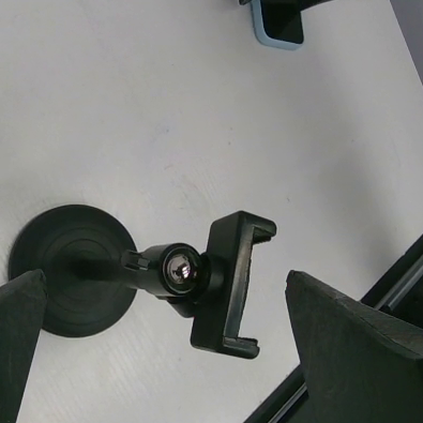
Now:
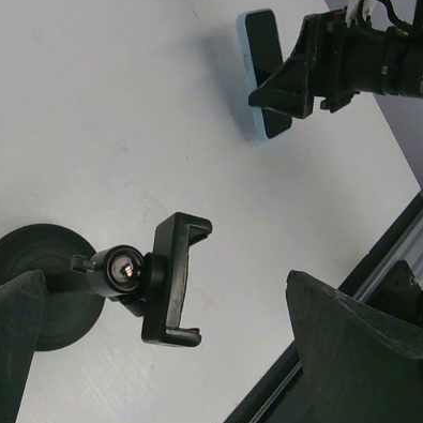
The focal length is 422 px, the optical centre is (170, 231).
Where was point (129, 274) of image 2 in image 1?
[185, 275]
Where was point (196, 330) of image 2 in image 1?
[254, 341]
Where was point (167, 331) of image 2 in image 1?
[224, 340]
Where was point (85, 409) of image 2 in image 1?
[110, 398]
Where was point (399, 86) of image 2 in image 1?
moved
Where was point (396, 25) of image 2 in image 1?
moved
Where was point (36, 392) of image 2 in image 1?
[63, 378]
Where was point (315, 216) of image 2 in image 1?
[353, 213]
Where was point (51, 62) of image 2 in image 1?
[96, 32]
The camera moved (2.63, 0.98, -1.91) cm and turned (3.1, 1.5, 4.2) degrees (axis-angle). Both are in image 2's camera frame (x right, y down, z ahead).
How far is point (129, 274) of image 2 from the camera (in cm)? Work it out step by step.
Match in image 1: (185, 275)
Lens distortion: small
Without the rotation = (185, 275) rotated by (-3.1, -1.5, -4.2) degrees = (178, 297)
Disparity in x = 178 - 129 = 49 px
Pixels from centre = 178 - 170 = 8 px
Depth = (focal length * move right - pixels from centre * move ahead) / disparity = (422 * 2.63 - 8 * (-1.91)) / 49 = (1109.86 - (-15.28)) / 49 = 1125.14 / 49 = 23.0 cm
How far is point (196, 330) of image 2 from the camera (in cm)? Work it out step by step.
Match in image 1: (254, 341)
Lens distortion: small
Without the rotation = (254, 341) rotated by (-3.1, -1.5, -4.2) degrees = (253, 359)
Disparity in x = 253 - 196 = 57 px
Pixels from centre = 253 - 170 = 83 px
Depth = (focal length * move right - pixels from centre * move ahead) / disparity = (422 * 2.63 - 83 * (-1.91)) / 57 = (1109.86 - (-158.53)) / 57 = 1268.39 / 57 = 22.3 cm
